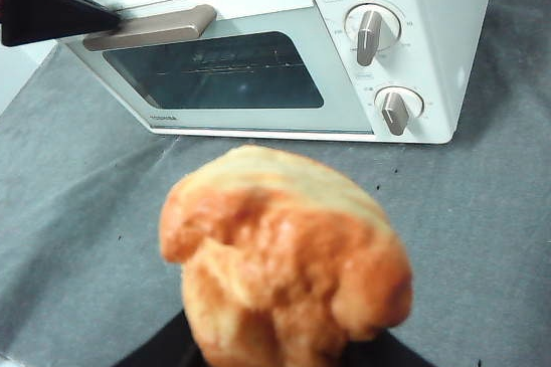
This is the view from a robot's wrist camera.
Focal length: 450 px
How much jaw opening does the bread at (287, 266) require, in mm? Around 47 millimeters across.
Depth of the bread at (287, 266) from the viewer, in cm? 8 centimeters, roughly.
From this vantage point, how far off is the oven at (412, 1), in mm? The depth is 266 millimeters.
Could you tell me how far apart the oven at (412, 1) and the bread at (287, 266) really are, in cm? roughly 24 centimeters
